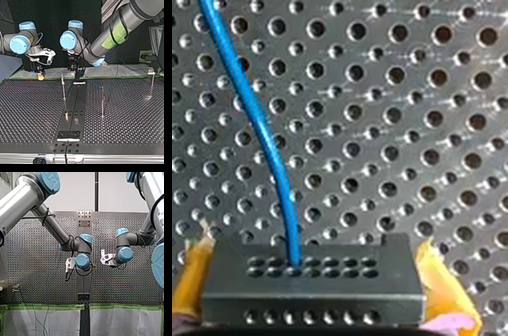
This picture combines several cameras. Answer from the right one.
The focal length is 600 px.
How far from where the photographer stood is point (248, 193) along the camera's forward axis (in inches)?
13.10

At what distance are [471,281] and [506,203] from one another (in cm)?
4.8

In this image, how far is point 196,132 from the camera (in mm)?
326

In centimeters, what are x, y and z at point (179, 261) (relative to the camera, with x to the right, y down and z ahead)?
(-9.9, 5.7, 36.0)

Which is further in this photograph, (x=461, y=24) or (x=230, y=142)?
(x=230, y=142)

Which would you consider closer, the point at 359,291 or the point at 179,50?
the point at 359,291

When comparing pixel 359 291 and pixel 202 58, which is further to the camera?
pixel 202 58

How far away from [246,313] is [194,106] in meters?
0.23

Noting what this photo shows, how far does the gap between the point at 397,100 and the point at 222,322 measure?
8.03 inches

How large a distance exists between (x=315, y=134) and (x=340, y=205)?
0.04 m

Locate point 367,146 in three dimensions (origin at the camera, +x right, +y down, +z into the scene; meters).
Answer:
(0.014, -0.011, 0.308)

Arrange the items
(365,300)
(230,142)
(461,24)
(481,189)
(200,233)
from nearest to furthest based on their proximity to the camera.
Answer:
1. (365,300)
2. (461,24)
3. (481,189)
4. (230,142)
5. (200,233)

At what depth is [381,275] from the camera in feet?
0.37

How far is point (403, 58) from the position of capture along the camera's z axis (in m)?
0.29

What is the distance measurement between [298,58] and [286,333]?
9.06 inches

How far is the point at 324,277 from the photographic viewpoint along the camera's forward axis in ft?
0.36

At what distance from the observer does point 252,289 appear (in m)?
0.11

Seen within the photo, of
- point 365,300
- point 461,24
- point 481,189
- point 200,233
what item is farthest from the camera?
point 200,233

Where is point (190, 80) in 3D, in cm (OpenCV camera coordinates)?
(-8.0, -4.7, 32.0)

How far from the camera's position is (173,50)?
0.31m

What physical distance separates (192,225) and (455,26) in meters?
0.18

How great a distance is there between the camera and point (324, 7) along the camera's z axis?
0.947 feet

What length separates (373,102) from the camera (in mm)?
299
